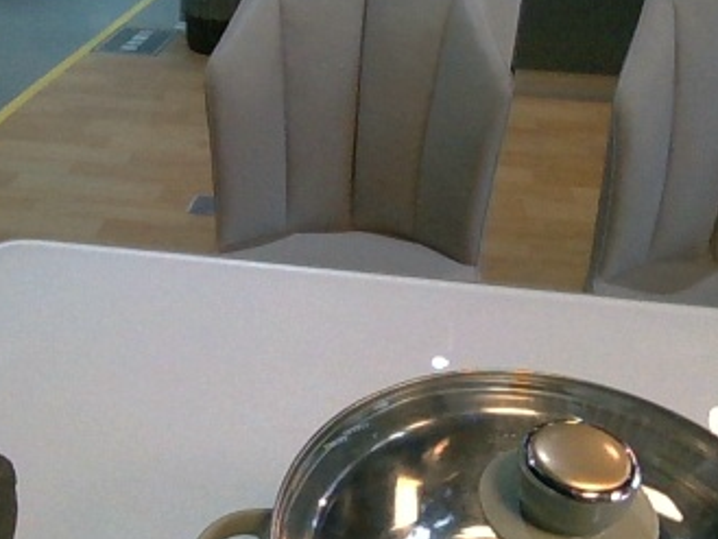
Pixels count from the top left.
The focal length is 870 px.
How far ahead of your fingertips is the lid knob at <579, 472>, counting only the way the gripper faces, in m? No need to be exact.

around 0.17 m

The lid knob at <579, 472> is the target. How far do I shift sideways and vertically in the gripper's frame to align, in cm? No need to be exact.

right 10 cm, down 15 cm

